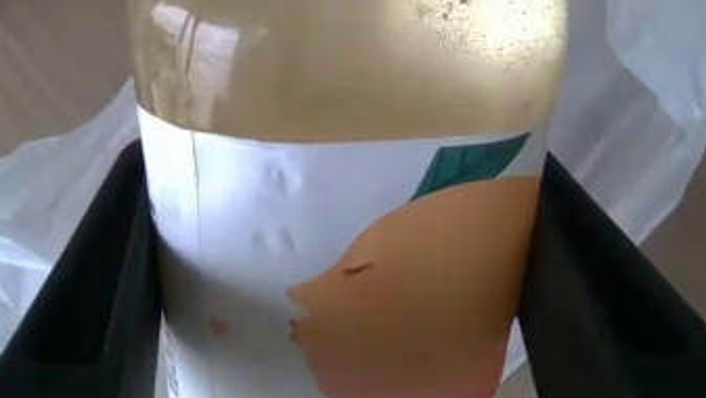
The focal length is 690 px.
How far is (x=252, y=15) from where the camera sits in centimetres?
8.0

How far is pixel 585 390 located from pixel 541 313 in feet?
0.056

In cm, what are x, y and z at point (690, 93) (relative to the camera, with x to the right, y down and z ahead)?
(14.2, -4.5, 30.9)

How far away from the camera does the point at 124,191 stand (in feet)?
0.340

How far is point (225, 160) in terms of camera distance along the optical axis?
8.5 centimetres

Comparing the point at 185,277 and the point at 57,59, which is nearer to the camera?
the point at 185,277

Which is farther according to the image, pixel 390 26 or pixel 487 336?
pixel 487 336

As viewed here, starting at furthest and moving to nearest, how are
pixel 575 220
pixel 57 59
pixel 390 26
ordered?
1. pixel 57 59
2. pixel 575 220
3. pixel 390 26

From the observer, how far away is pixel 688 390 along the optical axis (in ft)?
0.254

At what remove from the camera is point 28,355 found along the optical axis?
0.076 m

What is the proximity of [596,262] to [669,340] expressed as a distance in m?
0.014

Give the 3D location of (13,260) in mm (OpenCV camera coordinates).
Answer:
(-119, 22, 226)

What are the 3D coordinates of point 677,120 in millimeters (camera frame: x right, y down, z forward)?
(136, -34, 307)

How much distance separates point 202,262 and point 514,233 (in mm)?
44

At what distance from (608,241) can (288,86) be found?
49 millimetres

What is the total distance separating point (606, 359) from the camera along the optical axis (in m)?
0.082

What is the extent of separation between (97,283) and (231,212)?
0.021 metres

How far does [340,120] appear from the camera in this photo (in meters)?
0.083

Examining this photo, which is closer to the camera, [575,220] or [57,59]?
[575,220]

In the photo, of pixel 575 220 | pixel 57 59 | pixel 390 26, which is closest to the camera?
pixel 390 26

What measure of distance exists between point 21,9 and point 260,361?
543 mm

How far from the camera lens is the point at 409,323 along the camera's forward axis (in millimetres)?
97

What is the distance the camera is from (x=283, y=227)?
0.289ft
